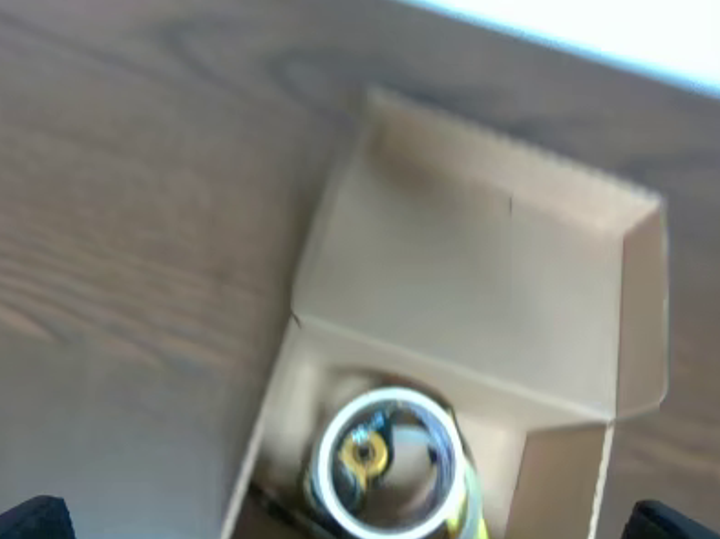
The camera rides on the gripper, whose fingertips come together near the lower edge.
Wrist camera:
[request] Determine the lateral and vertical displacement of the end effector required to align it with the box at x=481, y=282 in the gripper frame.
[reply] 8.1 cm right; 6.0 cm down
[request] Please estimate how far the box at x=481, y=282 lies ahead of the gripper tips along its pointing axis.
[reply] 25.4 cm
